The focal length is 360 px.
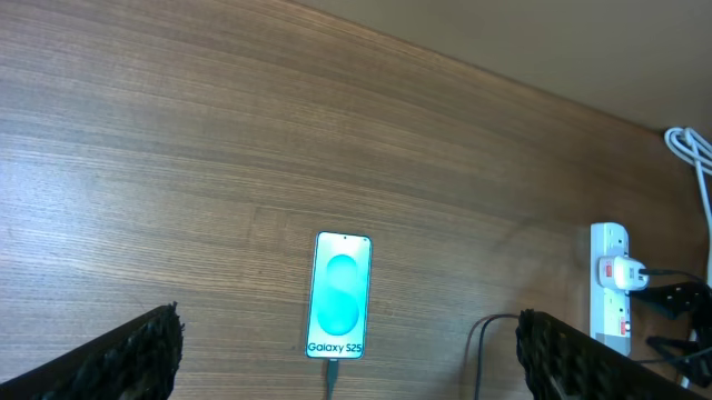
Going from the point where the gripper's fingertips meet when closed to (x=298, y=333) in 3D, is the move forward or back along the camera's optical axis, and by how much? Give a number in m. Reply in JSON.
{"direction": "forward", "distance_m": 0.320}

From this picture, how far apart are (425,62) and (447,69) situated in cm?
3.9

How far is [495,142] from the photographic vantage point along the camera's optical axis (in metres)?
0.559

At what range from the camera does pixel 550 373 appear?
8.5cm

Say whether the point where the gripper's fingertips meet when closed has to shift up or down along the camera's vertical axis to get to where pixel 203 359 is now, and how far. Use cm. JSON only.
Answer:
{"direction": "down", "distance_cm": 13.5}

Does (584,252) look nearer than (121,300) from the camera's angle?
No

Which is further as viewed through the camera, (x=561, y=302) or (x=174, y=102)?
(x=561, y=302)

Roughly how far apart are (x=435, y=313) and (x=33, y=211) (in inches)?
18.25

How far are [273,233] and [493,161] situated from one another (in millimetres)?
347

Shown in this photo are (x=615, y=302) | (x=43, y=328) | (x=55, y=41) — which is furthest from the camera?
(x=615, y=302)

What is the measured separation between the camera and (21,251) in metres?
0.346

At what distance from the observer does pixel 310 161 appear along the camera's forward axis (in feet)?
1.500

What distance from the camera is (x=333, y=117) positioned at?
47.8 cm

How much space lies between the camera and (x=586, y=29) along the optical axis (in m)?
0.471

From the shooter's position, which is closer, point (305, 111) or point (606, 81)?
point (305, 111)

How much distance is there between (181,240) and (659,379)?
41.2 cm

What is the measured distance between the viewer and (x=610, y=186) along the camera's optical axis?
2.056ft

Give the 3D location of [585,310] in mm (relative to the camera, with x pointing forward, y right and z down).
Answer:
(560, 359, 173)

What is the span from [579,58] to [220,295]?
23.13 inches

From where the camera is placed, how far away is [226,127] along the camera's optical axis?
0.431 meters

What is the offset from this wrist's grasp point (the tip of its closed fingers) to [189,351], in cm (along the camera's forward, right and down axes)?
(28.1, -17.5, 12.5)

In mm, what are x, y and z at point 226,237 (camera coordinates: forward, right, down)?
(409, -148, 42)

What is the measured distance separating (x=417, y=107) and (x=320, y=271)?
0.273m

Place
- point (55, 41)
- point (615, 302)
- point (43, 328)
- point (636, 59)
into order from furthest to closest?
point (615, 302), point (636, 59), point (55, 41), point (43, 328)

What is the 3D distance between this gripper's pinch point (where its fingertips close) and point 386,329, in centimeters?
37.9

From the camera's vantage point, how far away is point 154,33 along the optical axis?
0.422 m

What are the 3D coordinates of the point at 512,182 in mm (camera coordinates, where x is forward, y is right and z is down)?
(556, 240, -28)
